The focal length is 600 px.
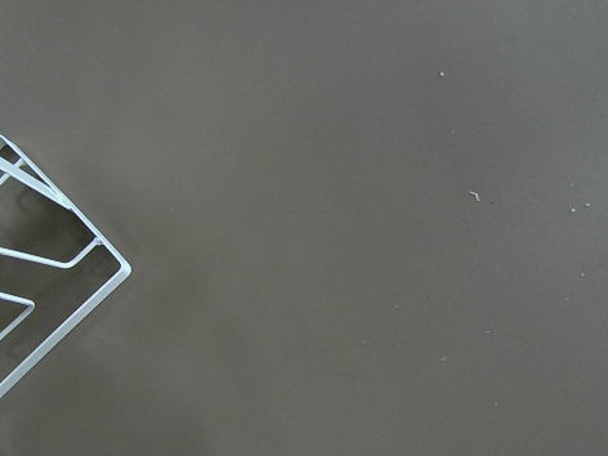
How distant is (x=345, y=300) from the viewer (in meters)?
0.381

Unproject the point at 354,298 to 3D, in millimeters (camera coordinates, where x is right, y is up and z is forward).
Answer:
(33, -45, 381)

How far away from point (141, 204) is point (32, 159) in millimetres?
86

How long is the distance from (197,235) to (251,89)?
0.108 meters

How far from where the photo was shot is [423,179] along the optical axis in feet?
1.294

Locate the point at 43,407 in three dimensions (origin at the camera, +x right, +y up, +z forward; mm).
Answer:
(-168, -116, 383)

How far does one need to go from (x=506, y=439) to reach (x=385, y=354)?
0.087 meters

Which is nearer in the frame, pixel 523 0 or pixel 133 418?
pixel 133 418

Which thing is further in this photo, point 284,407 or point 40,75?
point 40,75

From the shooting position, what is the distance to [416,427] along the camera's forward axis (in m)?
0.359

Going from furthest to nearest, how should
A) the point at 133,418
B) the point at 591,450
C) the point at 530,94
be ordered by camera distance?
the point at 530,94 → the point at 133,418 → the point at 591,450

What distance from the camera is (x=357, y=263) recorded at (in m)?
0.385

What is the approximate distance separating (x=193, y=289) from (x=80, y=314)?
75mm

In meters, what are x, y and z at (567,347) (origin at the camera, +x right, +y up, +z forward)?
(0.161, -0.073, 0.362)

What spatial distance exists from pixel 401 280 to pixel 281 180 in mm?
103

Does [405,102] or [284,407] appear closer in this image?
[284,407]

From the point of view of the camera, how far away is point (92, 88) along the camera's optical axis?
431 millimetres

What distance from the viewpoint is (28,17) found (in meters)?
0.449

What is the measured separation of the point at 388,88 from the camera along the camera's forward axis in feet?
1.349

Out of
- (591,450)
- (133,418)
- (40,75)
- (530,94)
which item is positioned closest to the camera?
(591,450)

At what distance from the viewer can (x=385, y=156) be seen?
1.314ft

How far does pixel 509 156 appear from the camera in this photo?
1.289 feet

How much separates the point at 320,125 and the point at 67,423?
254mm
